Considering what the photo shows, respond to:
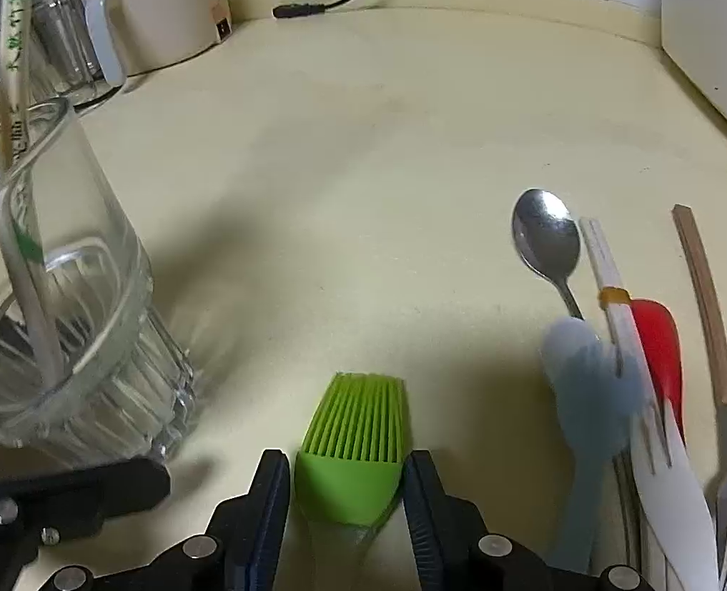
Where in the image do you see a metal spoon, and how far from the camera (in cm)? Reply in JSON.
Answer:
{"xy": [547, 241], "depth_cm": 15.9}

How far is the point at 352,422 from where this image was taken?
125mm

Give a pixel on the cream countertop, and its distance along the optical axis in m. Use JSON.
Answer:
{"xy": [383, 166], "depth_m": 0.227}

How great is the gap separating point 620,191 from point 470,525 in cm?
19.3

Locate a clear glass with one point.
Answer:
(11, 324)

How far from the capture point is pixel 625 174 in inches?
8.22

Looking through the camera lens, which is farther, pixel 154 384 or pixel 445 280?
pixel 445 280

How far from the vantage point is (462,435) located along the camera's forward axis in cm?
12.9

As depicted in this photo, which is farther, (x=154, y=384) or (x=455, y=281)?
(x=455, y=281)

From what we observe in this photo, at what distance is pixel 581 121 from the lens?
248 mm

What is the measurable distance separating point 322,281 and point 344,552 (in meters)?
0.10

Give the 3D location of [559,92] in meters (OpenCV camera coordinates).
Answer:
(0.144, -0.153, 0.278)

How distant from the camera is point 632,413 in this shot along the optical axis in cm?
11.9

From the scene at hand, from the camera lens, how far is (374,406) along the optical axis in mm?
131

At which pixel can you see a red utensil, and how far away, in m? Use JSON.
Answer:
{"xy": [658, 341], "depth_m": 0.134}

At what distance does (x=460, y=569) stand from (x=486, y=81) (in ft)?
1.04

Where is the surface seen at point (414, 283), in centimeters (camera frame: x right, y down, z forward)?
(2.0, -0.5, 17.1)

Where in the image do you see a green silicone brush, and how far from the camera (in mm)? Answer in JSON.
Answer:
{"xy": [351, 448], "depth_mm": 116}

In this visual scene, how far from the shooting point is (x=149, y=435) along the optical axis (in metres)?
0.12

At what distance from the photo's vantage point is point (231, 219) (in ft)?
0.70

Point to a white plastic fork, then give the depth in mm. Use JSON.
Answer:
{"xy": [673, 494], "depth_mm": 100}

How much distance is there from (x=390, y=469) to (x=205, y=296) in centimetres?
11.3

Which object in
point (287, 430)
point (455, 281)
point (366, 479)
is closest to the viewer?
point (366, 479)
